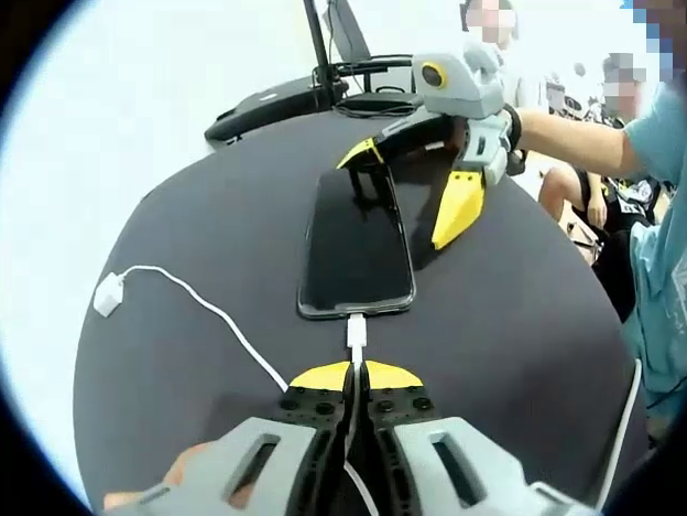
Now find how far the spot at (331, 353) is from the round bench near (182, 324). Somewhere around 0.139 m.
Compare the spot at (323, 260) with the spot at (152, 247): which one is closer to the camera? The spot at (323, 260).
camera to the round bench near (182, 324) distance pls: That's 0.162 m.
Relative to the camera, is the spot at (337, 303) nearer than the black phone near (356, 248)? yes
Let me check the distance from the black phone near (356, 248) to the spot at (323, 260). It's about 0.026 m.
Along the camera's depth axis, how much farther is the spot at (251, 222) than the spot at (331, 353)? My estimate is 0.100 m.
